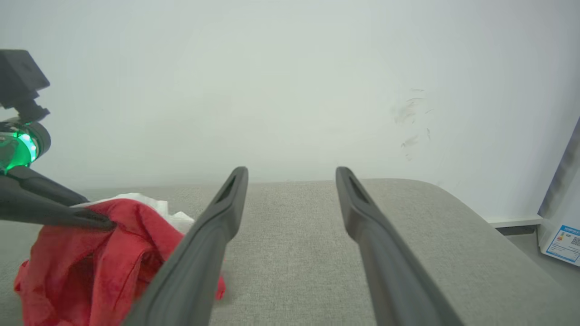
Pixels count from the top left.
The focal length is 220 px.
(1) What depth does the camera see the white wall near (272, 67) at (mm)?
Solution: 553
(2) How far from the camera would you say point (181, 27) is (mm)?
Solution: 521
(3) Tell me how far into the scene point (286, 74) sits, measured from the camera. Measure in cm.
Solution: 55.9
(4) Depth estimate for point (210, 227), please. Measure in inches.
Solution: 3.1
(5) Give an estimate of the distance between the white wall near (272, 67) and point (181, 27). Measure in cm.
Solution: 23.6
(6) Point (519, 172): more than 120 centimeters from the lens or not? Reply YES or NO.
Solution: NO
